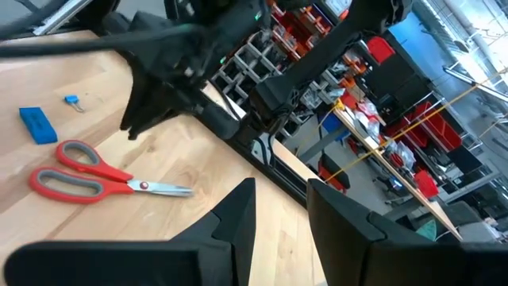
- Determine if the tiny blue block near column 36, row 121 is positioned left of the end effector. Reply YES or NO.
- YES
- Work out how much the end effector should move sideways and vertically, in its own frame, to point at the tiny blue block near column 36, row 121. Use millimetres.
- It's 265 millimetres left and 23 millimetres down in the gripper's frame.
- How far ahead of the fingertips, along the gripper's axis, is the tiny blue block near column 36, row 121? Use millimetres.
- Roughly 186 millimetres.
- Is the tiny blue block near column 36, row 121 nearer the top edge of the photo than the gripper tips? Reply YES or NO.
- YES.
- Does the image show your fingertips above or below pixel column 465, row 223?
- The fingertips appear above pixel column 465, row 223 in the image.
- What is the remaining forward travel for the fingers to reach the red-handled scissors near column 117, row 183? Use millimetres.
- Around 184 millimetres forward.
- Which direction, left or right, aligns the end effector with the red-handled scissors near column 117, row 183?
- Left, as far as I can tell.
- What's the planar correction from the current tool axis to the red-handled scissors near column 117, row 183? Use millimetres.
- Go 184 millimetres left and 101 millimetres down.
